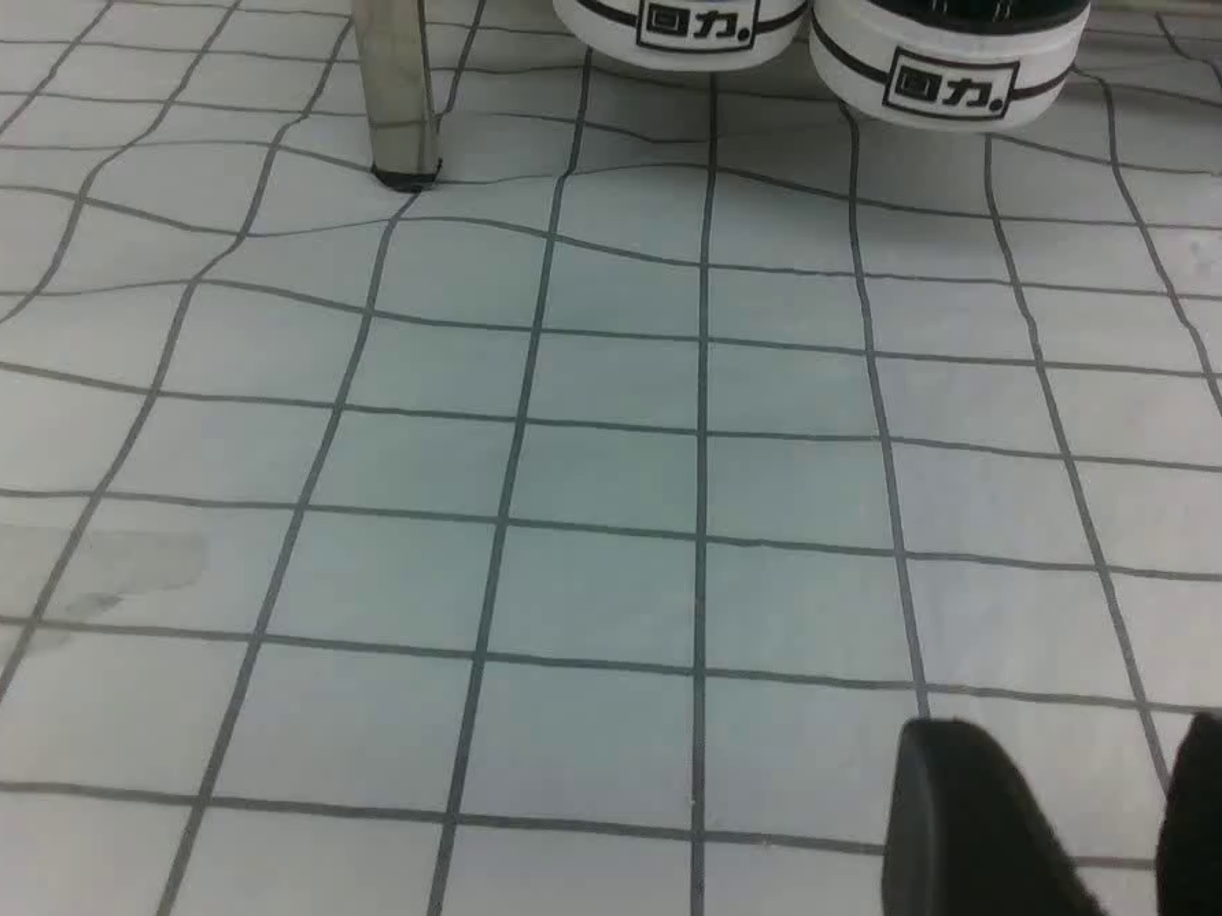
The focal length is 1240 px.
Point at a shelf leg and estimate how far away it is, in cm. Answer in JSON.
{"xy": [398, 95], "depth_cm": 38.9}
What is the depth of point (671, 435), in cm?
32.6
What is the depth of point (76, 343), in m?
0.340
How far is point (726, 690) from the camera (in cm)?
26.8
